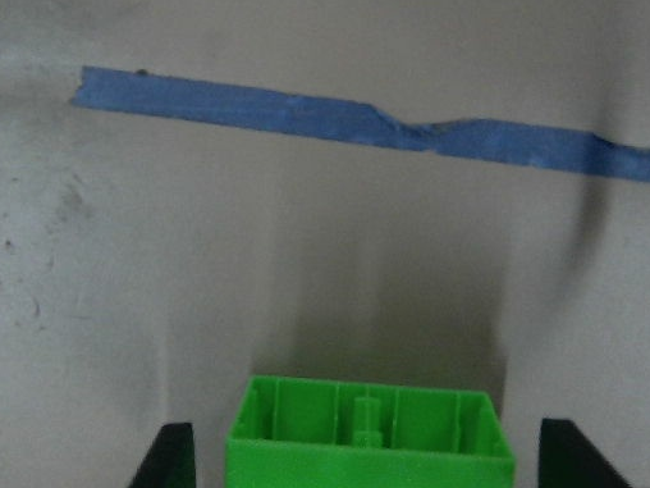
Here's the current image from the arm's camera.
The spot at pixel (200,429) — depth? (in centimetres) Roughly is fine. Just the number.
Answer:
17
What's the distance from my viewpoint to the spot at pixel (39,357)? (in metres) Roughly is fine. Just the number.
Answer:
0.17
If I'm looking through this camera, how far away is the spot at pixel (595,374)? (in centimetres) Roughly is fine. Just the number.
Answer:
16
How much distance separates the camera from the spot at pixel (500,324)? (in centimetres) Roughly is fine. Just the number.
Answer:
16
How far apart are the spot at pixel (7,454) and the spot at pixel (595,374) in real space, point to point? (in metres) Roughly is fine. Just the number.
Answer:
0.17
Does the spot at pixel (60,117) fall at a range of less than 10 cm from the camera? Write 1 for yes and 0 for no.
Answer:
0
